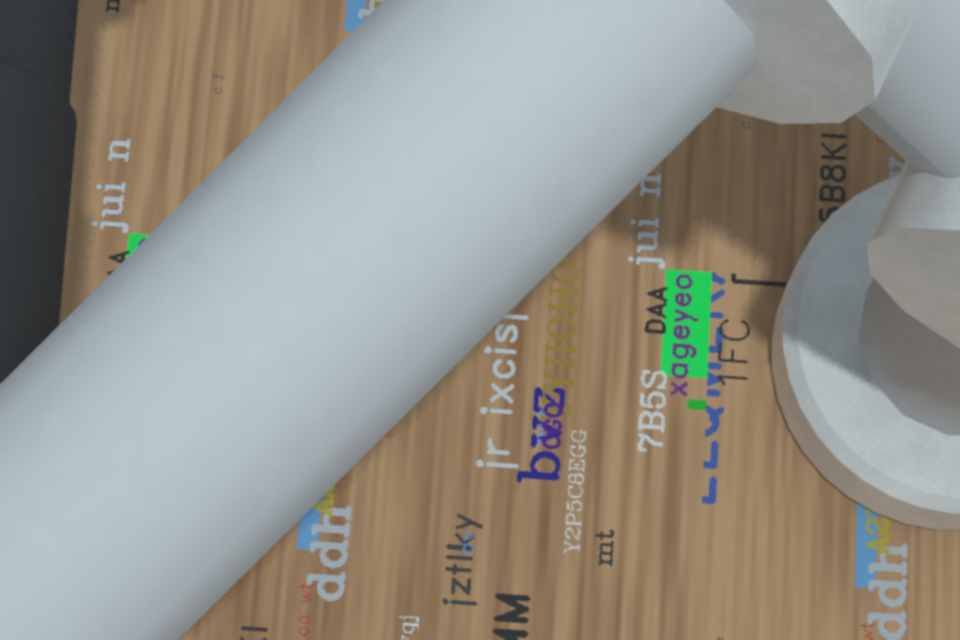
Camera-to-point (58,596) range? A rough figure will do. The depth is 44 cm.
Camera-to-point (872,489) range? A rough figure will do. The depth is 68 cm.
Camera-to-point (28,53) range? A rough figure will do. The depth is 51 cm.
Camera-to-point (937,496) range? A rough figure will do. The depth is 67 cm.
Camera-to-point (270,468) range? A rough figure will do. The depth is 45 cm.
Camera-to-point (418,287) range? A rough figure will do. The depth is 44 cm.
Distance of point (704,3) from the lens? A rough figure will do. Roughly 44 cm.
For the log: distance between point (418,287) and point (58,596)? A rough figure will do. It's about 9 cm.
